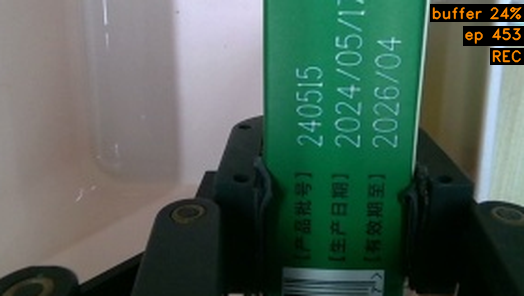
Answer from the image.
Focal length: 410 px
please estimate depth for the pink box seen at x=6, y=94 About 0.173 m.
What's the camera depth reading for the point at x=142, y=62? The camera is 0.211 m from the point at x=142, y=62.
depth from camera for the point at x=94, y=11 Estimated at 0.206 m.
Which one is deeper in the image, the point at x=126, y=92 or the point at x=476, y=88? The point at x=126, y=92, it's more distant.
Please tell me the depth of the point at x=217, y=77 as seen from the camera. It's 0.211 m away.
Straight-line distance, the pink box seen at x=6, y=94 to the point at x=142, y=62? They're about 0.062 m apart.
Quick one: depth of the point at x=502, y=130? It's about 0.210 m away.
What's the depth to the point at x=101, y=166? The depth is 0.227 m.
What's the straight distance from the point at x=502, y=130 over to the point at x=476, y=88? Approximately 0.146 m.
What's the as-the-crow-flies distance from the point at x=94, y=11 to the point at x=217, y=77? 0.069 m or so.
